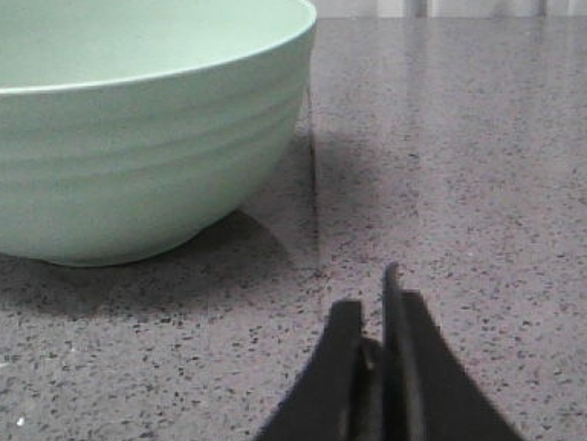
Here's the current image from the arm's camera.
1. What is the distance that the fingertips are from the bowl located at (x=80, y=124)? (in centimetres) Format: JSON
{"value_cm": 16.3}
